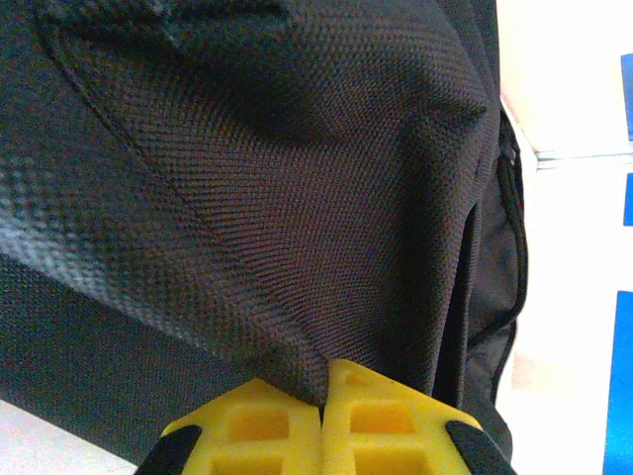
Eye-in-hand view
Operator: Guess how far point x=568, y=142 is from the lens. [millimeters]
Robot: about 701 mm
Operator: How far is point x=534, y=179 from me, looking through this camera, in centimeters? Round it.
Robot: about 73 cm
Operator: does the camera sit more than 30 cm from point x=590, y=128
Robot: yes
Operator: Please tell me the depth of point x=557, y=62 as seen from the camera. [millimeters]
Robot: about 510 mm
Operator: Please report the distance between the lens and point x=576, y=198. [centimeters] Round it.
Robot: about 72 cm
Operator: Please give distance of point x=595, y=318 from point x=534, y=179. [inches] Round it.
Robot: about 10 in
